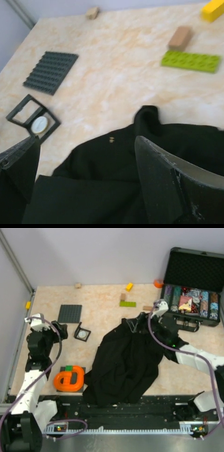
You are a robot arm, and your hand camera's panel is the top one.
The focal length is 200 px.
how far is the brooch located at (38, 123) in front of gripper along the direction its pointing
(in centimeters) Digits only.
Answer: 19.7
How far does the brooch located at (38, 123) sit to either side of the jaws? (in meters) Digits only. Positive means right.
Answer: -0.113
